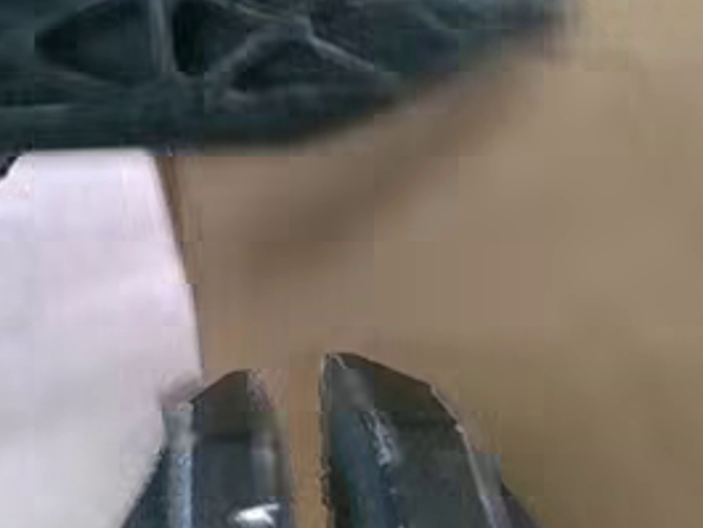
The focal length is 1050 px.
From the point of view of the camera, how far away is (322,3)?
0.336 ft

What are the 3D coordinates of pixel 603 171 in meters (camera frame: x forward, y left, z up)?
(0.103, -0.023, 0.009)

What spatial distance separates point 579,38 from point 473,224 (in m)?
0.021

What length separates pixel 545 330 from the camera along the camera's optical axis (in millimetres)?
105

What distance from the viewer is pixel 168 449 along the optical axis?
0.258 ft

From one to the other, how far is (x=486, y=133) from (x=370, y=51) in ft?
0.049

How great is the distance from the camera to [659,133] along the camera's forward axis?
3.96 inches

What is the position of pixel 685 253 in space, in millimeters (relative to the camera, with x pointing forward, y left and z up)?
(100, -30, 1)

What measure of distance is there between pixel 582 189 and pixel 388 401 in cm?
3.4

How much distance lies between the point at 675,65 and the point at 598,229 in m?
0.016

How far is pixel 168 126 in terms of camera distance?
4.50 inches

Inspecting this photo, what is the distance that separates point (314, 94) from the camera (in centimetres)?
10.5

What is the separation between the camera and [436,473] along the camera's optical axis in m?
0.075

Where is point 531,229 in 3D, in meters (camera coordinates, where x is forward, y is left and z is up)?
(0.107, -0.017, 0.003)

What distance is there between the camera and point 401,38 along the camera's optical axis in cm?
10.3

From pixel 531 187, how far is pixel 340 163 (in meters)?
0.020

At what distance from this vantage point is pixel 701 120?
99mm
